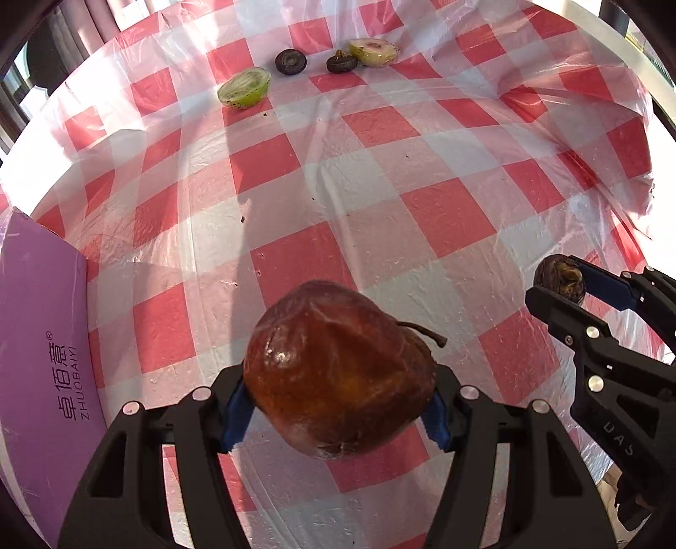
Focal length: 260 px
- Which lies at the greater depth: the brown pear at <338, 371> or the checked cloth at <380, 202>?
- The checked cloth.
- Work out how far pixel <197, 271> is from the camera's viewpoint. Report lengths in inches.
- 6.6 in.
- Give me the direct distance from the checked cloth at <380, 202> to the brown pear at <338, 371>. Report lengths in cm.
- 13.9 cm.
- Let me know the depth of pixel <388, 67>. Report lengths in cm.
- 25.9 cm.
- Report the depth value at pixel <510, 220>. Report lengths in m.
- 0.167 m.
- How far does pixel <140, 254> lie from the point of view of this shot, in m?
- 0.179 m.
